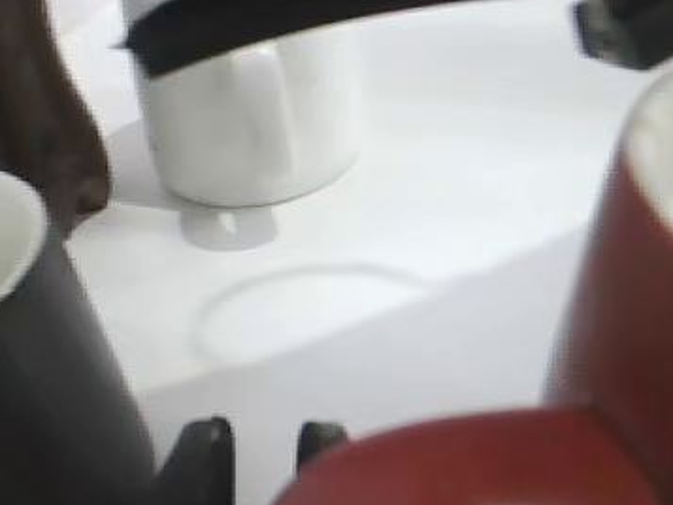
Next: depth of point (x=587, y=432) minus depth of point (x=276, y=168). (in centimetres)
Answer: -26
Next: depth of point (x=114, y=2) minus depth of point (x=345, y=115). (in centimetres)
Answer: 21
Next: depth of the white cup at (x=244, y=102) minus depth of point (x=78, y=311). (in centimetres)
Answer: 11
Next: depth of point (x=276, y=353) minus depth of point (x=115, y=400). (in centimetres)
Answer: 6
